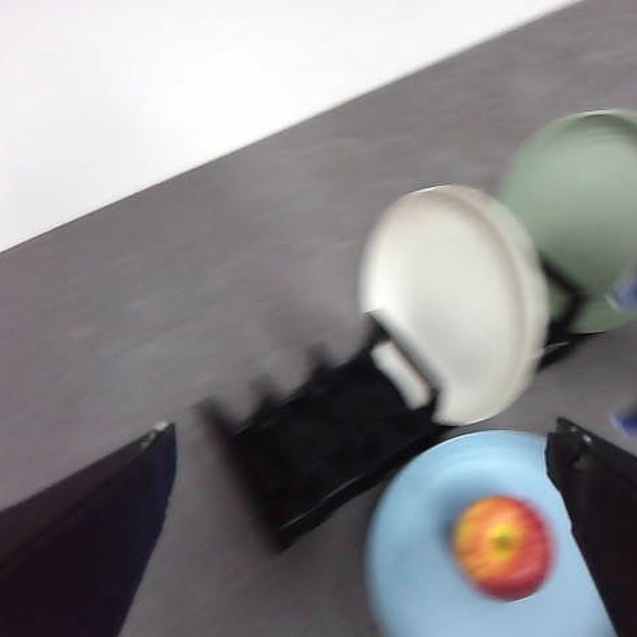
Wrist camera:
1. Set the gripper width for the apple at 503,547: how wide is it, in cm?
6.7 centimetres
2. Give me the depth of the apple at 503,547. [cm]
43.0 centimetres
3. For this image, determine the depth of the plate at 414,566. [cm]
48.6 centimetres
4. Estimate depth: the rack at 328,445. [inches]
21.3 inches
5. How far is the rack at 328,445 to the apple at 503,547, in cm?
17.8 centimetres
